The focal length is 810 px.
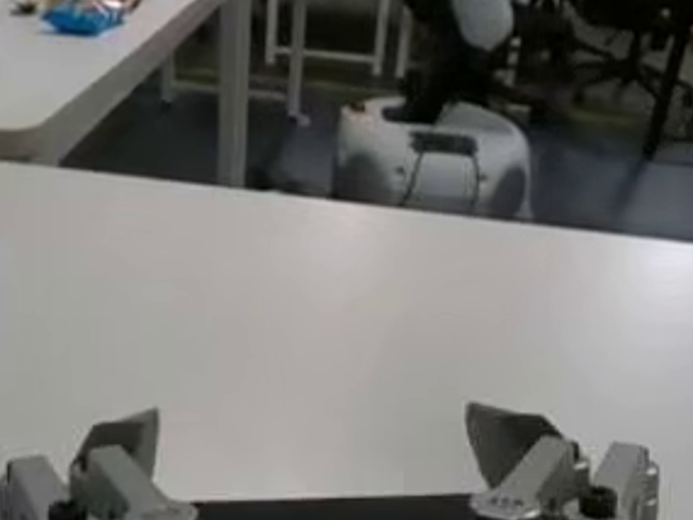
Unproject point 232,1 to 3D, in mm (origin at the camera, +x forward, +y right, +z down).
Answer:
(1648, -231, -519)

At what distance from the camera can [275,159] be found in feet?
8.969

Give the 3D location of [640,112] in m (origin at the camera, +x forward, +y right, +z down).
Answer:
(3.528, 1.267, -0.630)

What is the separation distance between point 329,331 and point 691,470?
0.188m

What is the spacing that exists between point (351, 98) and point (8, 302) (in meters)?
3.048

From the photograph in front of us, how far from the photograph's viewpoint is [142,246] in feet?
1.624

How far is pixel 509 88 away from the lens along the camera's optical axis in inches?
134.40

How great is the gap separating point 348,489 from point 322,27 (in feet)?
13.745

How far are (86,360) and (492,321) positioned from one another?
0.721ft

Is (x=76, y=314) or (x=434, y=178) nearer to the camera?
(x=76, y=314)

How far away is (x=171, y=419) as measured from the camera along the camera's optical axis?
0.358 m

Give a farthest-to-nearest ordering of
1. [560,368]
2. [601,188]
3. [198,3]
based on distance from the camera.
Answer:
[601,188], [198,3], [560,368]

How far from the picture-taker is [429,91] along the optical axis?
2352 mm

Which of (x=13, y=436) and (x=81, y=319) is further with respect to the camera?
(x=81, y=319)

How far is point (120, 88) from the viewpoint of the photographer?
0.878m

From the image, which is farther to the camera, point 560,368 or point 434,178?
point 434,178

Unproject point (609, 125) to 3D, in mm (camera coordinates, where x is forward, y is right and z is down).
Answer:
(3329, 1068, -546)

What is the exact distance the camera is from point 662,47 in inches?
148.90

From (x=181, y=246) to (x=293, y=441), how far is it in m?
0.188

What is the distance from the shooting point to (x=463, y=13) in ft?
6.977

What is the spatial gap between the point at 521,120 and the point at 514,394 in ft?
9.974

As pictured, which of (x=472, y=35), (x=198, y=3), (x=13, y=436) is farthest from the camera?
(x=472, y=35)

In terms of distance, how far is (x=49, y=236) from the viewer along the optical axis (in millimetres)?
497
